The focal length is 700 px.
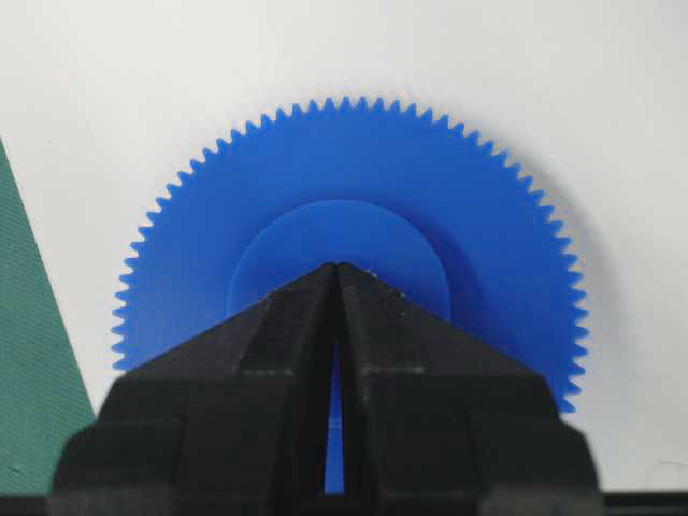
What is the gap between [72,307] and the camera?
0.635ft

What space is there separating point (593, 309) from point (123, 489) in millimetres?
144

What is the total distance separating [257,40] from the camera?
0.201m

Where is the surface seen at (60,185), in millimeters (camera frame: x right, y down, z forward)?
(-80, -24, 199)

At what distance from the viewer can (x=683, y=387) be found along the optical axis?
17.5cm

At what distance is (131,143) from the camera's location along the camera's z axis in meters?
0.200

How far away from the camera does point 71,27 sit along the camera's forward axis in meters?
0.208

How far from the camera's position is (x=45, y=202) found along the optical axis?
0.653ft

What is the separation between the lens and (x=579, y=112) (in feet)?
0.605

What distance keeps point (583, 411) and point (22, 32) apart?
19.3 cm

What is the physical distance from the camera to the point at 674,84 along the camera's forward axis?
7.17 inches

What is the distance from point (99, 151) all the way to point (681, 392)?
6.66 inches

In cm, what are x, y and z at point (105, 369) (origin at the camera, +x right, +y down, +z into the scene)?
(-6.3, 2.7, 18.8)

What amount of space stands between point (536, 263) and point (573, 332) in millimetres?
19

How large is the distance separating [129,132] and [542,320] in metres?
0.125

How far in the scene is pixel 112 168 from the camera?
199 millimetres

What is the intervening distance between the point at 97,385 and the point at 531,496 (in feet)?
0.496

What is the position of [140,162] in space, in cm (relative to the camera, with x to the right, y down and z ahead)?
(-5.6, -3.0, 19.8)
